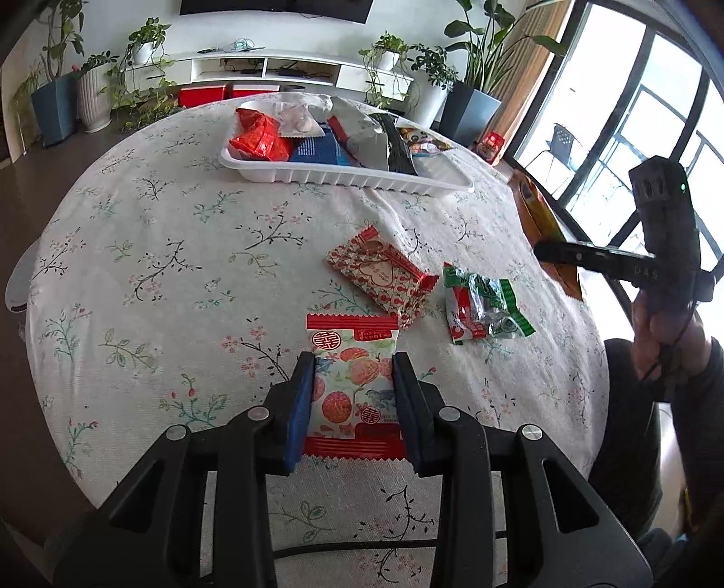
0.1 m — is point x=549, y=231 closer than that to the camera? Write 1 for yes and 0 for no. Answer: 0
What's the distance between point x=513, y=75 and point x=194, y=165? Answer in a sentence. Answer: The estimated distance from point x=194, y=165 to point x=513, y=75 is 2.708 m.
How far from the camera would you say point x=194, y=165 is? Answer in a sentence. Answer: The camera's distance to point x=194, y=165 comes out to 0.236 m.
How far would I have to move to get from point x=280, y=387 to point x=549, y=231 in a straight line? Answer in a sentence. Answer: Between point x=280, y=387 and point x=549, y=231, the distance is 0.216 m.
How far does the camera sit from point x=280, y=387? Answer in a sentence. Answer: The distance from the camera to point x=280, y=387 is 0.091 m.
